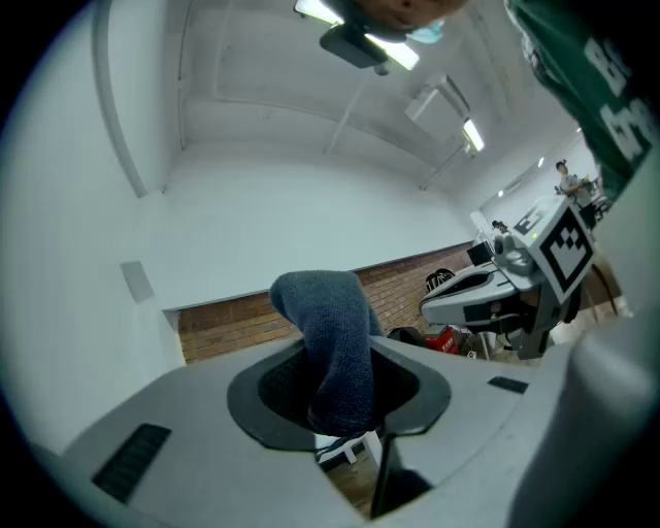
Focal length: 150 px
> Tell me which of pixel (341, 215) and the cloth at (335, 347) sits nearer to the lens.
The cloth at (335, 347).
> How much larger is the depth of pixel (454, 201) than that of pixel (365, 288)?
6.9 feet.
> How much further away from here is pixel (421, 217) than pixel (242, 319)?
4.1 feet.
